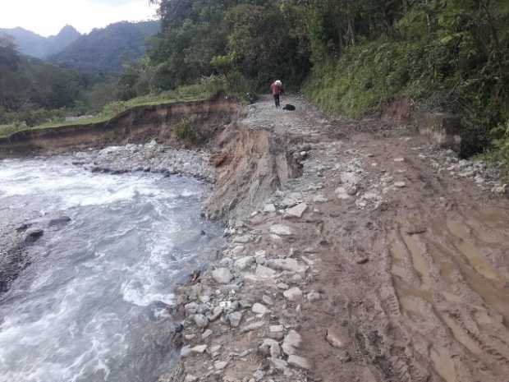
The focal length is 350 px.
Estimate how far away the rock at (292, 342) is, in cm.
390.8
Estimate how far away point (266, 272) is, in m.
5.273
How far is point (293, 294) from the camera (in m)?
4.701
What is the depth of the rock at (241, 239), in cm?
643.8
